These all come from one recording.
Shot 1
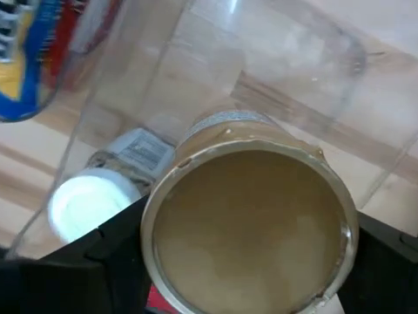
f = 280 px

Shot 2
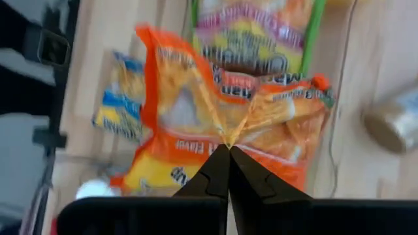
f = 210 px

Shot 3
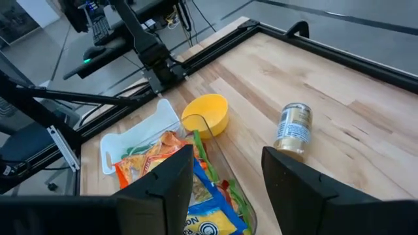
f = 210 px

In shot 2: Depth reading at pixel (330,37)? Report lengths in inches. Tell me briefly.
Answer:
The depth of pixel (330,37) is 11 in.
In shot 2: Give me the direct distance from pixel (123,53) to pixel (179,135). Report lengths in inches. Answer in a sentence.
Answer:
The real-world distance between pixel (123,53) and pixel (179,135) is approximately 10 in.
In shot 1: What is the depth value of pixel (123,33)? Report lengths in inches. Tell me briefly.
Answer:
Measured from the camera, pixel (123,33) is 9 in away.
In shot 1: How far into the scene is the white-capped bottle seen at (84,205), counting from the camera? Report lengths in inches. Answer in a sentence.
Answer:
Measured from the camera, the white-capped bottle seen at (84,205) is 5 in away.
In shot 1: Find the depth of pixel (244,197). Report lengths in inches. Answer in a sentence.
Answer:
Seen from the camera, pixel (244,197) lies at a depth of 3 in.
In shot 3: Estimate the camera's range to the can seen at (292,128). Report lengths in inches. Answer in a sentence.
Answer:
The range from the camera to the can seen at (292,128) is 15 in.
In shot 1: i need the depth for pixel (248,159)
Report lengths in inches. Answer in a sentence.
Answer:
From the look of it, pixel (248,159) is 3 in from the camera.
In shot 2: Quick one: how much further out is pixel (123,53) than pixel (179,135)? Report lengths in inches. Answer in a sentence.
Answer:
How much farther pixel (123,53) is than pixel (179,135) from the camera: 7 in.
